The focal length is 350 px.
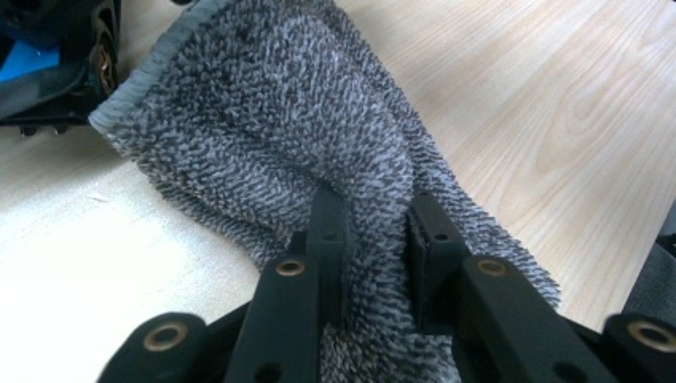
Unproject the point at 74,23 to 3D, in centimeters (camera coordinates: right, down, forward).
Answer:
(-7.5, -4.7, 9.7)

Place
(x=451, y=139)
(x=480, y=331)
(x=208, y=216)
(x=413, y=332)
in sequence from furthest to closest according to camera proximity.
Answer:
(x=451, y=139)
(x=208, y=216)
(x=413, y=332)
(x=480, y=331)

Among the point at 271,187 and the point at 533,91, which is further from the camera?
the point at 533,91

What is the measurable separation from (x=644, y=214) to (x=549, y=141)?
6.9cm

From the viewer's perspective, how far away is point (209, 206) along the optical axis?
9.9cm

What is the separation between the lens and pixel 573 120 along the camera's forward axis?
0.646 feet

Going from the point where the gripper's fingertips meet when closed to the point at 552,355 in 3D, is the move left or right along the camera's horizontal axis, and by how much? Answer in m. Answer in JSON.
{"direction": "right", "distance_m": 0.021}

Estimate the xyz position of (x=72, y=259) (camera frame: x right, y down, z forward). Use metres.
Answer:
(-0.082, 0.021, 0.106)

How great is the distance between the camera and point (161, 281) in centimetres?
11.1

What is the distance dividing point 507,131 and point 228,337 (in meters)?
0.17

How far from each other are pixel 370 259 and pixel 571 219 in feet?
0.46

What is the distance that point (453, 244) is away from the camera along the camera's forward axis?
7.4 centimetres

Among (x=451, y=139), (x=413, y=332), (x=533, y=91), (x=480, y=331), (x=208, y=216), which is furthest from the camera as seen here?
(x=533, y=91)

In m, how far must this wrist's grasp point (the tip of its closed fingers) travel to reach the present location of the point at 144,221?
0.07

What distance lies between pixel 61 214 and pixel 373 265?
0.327 feet

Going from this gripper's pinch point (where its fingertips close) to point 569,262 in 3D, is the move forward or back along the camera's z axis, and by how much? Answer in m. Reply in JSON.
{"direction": "forward", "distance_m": 0.051}

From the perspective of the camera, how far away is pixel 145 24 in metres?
0.14

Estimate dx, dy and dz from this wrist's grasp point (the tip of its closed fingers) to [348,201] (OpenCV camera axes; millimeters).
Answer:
(-7, -5, -22)

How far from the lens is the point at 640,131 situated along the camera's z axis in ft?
0.70

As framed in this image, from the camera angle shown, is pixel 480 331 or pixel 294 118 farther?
pixel 294 118

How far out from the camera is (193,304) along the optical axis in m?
0.11

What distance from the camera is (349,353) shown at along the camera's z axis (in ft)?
0.28

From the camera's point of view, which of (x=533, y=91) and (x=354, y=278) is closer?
(x=354, y=278)

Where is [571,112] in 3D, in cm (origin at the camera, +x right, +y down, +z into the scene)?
(13.4, -4.6, 19.8)

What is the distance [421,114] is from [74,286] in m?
0.15

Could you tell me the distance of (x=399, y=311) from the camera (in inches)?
3.22
